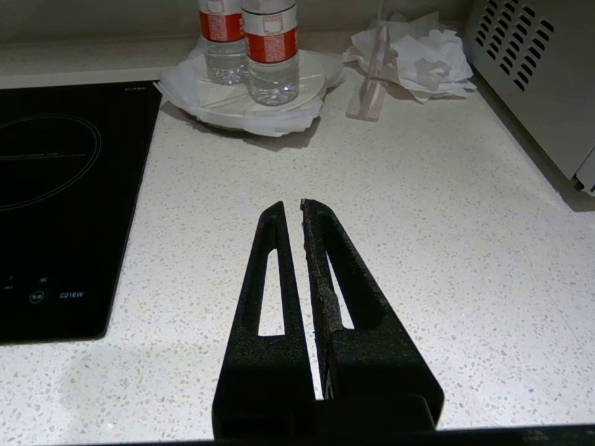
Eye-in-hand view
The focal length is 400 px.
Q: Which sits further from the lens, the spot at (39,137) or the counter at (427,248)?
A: Out of the counter at (427,248) and the spot at (39,137), the one further from the camera is the spot at (39,137).
